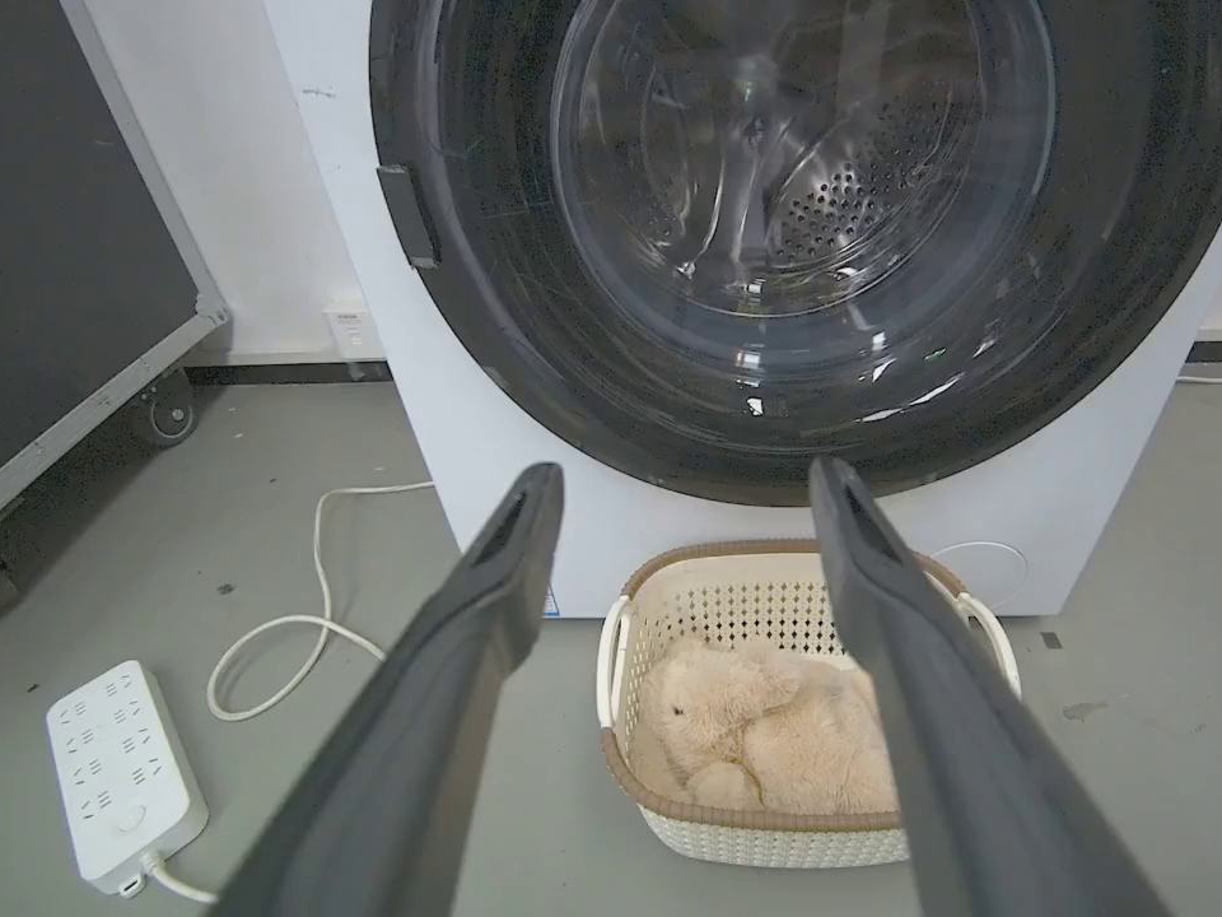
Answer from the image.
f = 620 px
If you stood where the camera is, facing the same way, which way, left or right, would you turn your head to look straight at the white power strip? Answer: left
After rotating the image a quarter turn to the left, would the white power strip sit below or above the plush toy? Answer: below
